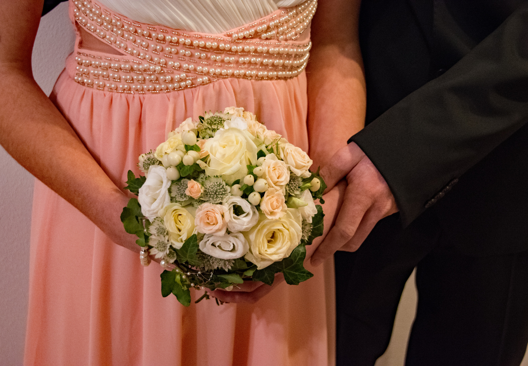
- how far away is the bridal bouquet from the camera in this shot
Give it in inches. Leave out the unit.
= 18.4
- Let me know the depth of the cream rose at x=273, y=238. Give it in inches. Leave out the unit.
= 19.6
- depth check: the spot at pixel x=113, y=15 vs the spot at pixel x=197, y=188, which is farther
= spot at pixel x=113, y=15
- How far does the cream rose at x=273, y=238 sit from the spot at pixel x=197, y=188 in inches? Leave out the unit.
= 4.1
